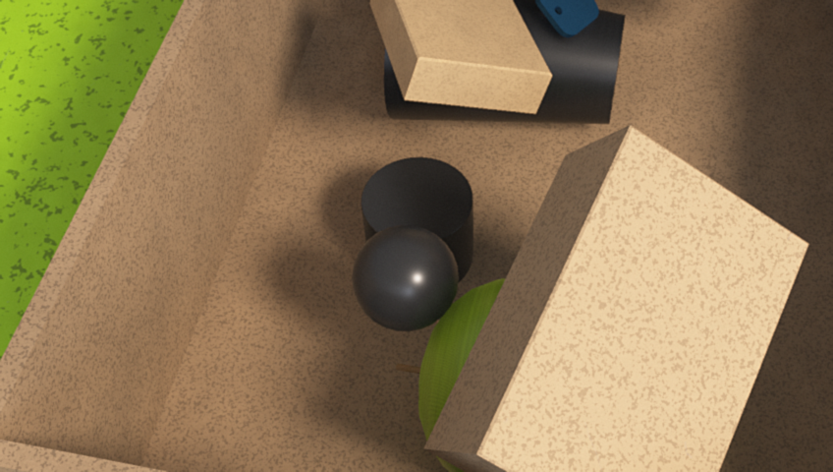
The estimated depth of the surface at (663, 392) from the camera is 0.34 metres.
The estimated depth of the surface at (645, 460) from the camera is 0.33 metres.
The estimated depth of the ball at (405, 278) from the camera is 0.39 metres.
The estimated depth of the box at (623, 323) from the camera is 0.34 metres.
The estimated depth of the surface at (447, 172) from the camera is 0.48 metres.
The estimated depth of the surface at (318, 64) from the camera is 0.59 metres.
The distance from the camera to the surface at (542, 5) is 0.49 metres.
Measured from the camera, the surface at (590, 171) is 0.36 metres away.
